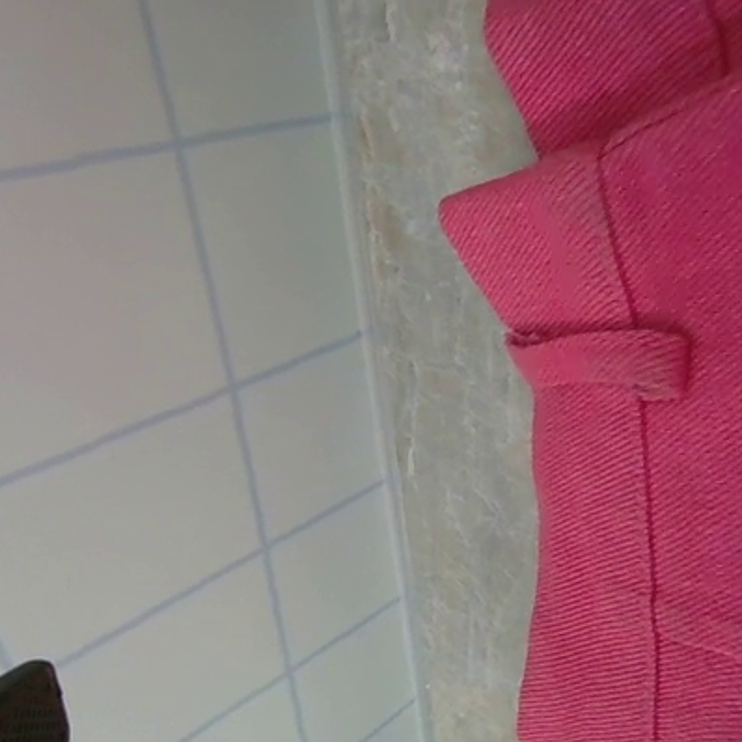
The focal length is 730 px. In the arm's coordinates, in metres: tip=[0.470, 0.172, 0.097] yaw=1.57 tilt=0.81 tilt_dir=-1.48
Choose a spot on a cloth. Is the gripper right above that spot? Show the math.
Cloth: pixel (735, 271)
Going straight down, the gripper lands at: (717, 460)
Gap right in the image ≈ -0.004 m
Gap up in the image ≈ 0.037 m
Image right, in the arm's axes = (cos(yaw), sin(yaw)) = (cos(1.57), sin(1.57)) = (0.001, 1.000)
Image up, in the arm's axes = (-sin(yaw), cos(yaw)) = (-1.000, 0.001)
Move = gap right × image right + gap up × image up = -0.004 × (0.001, 1.000) + 0.037 × (-1.000, 0.001) = (-0.037, -0.004) m
Goal = tip + move = (0.470, 0.172) + (-0.037, -0.004) = (0.433, 0.168) m
Length of the move = √((-0.037)² + (-0.004)²) = 0.037 m
Lined up (within 0.02 m)? 0.037 ≥ 0.02, so no
